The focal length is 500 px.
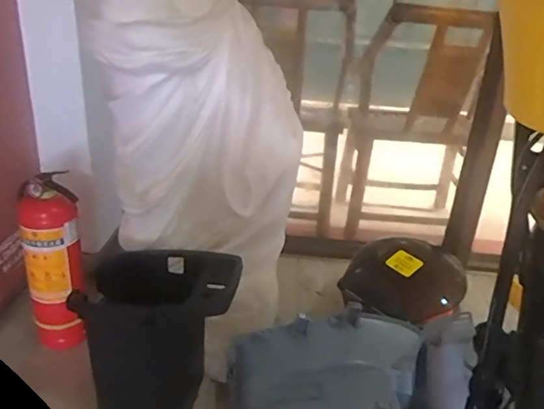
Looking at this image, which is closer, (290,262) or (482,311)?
(482,311)

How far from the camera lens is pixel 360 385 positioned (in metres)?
0.995

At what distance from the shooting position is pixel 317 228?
6.004 ft

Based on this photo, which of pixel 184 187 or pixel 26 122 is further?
pixel 26 122

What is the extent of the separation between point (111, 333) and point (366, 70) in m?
1.409

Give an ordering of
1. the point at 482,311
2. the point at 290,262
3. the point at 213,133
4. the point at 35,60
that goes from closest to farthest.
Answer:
1. the point at 213,133
2. the point at 35,60
3. the point at 482,311
4. the point at 290,262

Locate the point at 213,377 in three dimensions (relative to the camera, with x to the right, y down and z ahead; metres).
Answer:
(-0.132, 0.393, 1.130)

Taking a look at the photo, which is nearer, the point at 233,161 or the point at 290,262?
the point at 233,161

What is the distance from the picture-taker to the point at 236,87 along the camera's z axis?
1.093 meters

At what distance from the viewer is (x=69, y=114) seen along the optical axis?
1.366 meters

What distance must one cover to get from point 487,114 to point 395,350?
0.840 meters

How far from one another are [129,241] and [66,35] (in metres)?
0.595

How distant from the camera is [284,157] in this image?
112.6 centimetres

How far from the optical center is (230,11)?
42.03 inches

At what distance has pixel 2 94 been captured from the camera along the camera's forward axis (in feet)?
4.018

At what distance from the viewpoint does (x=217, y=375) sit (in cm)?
113.1

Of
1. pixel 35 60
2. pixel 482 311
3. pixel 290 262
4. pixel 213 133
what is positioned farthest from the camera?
pixel 290 262

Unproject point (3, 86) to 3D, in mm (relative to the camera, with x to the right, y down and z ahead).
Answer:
(-655, -288, 1213)

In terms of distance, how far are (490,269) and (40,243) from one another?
1363mm

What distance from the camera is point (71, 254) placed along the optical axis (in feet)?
3.739

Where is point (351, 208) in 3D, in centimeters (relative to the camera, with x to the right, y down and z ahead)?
(29.7, 1.3, 184.9)

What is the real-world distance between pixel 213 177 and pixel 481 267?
101.5 centimetres

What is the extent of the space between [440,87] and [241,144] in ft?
3.118
